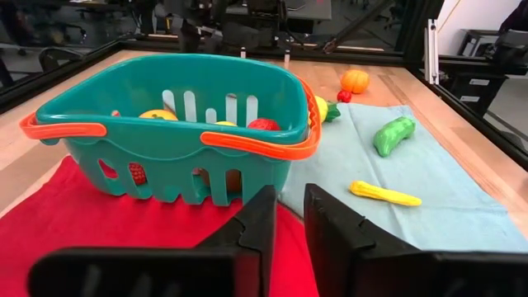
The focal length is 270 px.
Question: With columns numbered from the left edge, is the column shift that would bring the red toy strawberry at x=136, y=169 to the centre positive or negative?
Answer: Positive.

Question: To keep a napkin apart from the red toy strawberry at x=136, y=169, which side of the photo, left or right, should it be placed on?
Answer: Right.

